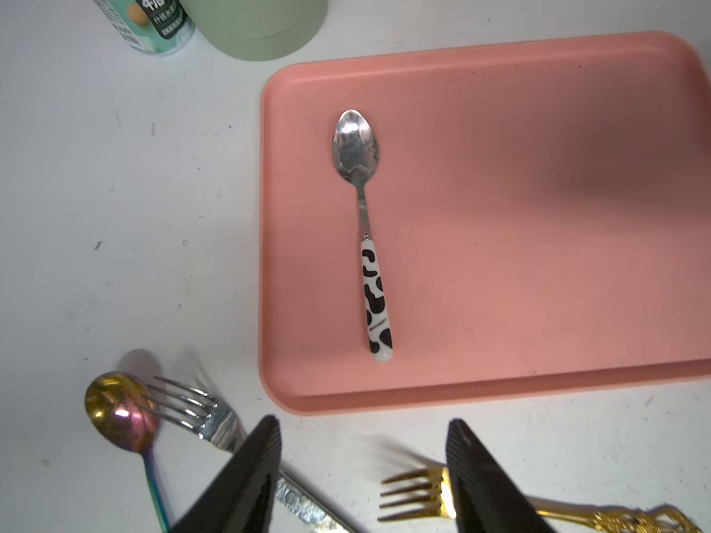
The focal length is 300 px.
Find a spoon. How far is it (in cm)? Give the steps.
Location: (354, 141)
Opposite edges: (351, 109), (376, 360)
Size in the image = sqrt((376 - 351)^2 + (360 - 109)^2) = 252 px
True size: about 19.0 cm
Distance = focal length * true size / size in the image = 300 * 19.0 / 252 = 22.6 cm
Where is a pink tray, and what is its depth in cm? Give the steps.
Location: (565, 204)
Opposite edges: (500, 45), (533, 393)
Size in the image = sqrt((533 - 500)^2 + (393 - 45)^2) = 350 px
True size: about 27.9 cm
Distance = focal length * true size / size in the image = 300 * 27.9 / 350 = 23.9 cm
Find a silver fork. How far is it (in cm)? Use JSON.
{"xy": [206, 419], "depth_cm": 20.7}
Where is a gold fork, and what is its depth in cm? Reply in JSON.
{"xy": [437, 478], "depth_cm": 19.6}
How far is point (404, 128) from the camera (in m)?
0.258
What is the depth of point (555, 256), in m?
0.228
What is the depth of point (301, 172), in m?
0.250
